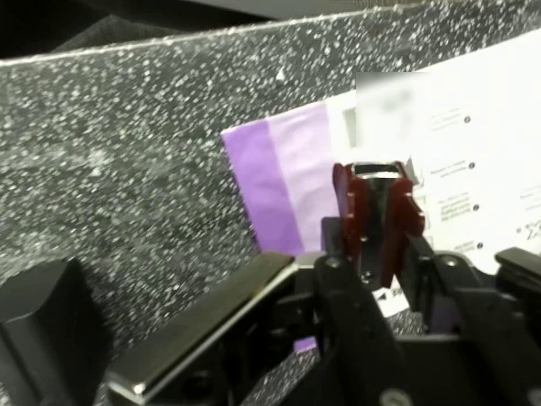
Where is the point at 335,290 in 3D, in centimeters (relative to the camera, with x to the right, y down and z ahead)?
(1.7, 2.3, 10.9)

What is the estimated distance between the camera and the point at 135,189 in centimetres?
27.1

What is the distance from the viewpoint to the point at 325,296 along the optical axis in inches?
4.17

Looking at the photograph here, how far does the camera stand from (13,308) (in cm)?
22.6

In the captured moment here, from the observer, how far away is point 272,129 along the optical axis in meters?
0.271

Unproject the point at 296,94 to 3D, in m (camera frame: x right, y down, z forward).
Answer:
(0.017, -0.071, 0.268)

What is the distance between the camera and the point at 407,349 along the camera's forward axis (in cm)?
8.7

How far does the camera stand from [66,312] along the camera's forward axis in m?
0.246

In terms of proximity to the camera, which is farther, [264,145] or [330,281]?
[264,145]

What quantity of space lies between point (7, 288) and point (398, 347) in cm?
24.3

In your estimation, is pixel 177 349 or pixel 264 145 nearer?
pixel 177 349

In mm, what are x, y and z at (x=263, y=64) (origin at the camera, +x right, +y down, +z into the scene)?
(-4, -87, 260)

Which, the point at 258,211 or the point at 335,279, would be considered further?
the point at 258,211

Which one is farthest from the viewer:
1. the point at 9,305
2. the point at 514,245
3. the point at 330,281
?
the point at 514,245

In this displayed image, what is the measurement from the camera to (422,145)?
0.282 m

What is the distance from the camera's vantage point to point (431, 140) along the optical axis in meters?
0.283

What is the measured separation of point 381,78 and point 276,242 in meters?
0.133

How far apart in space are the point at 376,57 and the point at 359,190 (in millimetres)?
147

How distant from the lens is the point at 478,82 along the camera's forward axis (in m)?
0.275

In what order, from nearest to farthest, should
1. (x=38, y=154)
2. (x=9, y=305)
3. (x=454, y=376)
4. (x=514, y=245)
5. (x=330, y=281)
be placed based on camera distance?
(x=454, y=376), (x=330, y=281), (x=9, y=305), (x=38, y=154), (x=514, y=245)

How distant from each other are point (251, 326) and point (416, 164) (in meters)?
0.224

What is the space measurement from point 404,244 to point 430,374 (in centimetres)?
8.6
